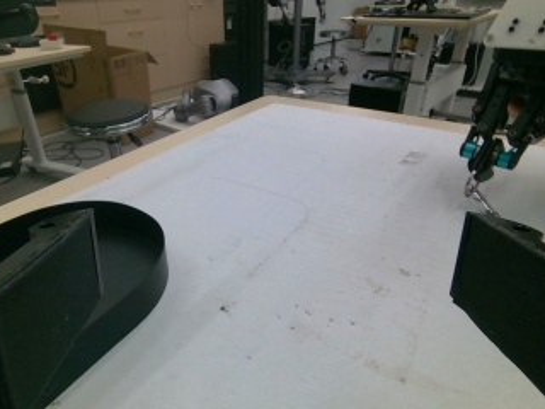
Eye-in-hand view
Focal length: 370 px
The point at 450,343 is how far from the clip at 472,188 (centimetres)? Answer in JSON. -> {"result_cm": 20.7}
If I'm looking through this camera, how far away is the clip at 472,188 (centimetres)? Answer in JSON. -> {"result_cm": 39.7}
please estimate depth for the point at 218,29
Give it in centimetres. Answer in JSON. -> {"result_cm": 344.1}
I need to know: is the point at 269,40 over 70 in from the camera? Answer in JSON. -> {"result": true}
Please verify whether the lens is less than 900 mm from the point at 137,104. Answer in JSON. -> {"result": false}
